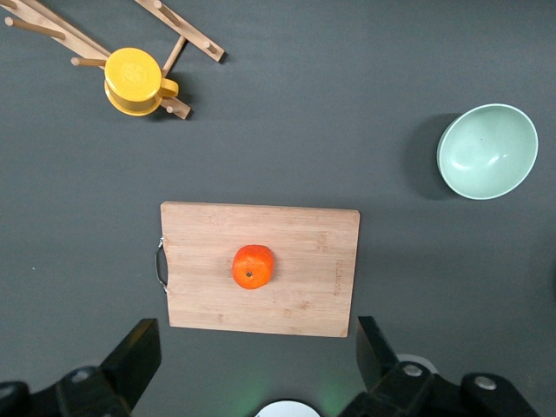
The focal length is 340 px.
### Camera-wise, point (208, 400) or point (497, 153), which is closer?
point (497, 153)

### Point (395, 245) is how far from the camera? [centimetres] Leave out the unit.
57.1

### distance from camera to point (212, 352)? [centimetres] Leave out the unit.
64.7

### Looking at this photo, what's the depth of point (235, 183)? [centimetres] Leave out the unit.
55.8

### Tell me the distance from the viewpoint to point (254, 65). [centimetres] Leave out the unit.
50.7

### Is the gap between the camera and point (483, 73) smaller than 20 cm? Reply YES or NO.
NO.

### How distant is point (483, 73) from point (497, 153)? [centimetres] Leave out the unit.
12.0

